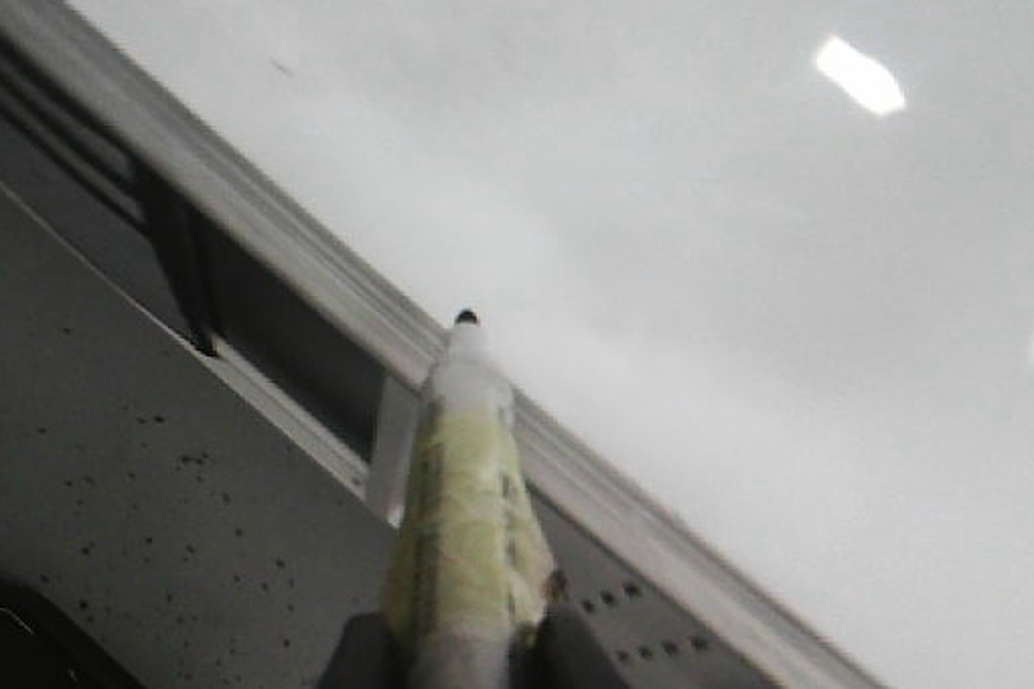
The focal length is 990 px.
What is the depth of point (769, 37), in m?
0.202
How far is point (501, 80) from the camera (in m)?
0.229
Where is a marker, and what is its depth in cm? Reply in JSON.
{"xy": [471, 574], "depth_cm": 11.6}
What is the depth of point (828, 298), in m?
0.216
